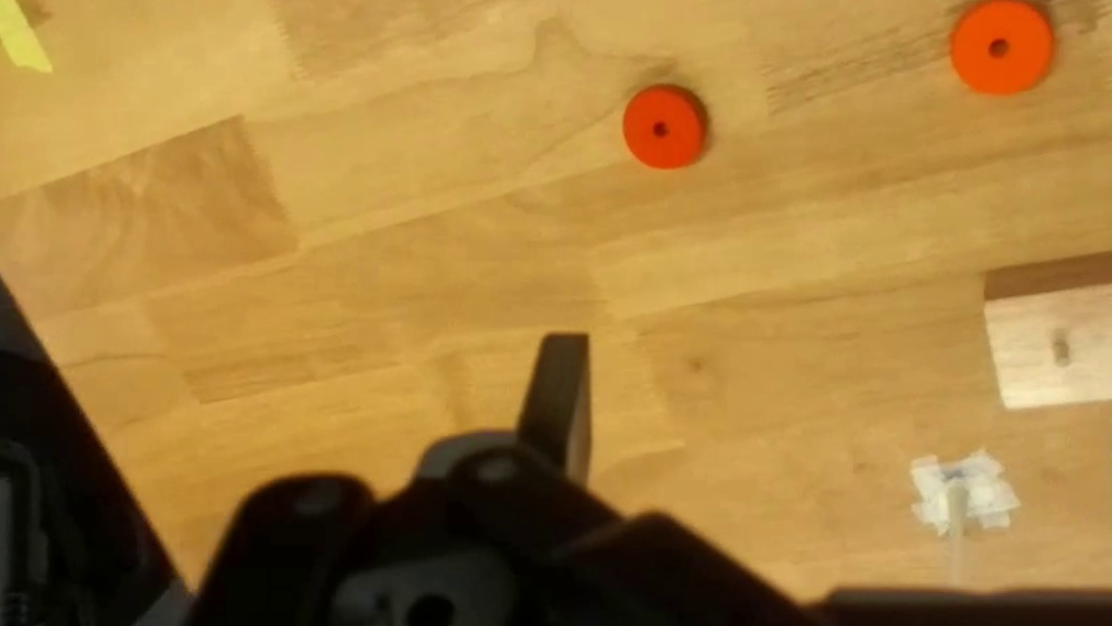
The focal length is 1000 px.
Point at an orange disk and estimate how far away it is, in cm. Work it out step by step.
Pixel: (1000, 40)
Endpoints: (950, 45), (1052, 45)
Apparent size = 1052 - 950 = 102 px
True size ≈ 3.7 cm
Depth = focal length × true size / apparent size = 1000 × 3.7 / 102 = 36.3 cm
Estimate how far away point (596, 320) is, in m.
0.498
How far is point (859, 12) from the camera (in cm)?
40.1
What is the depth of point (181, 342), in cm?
59.0
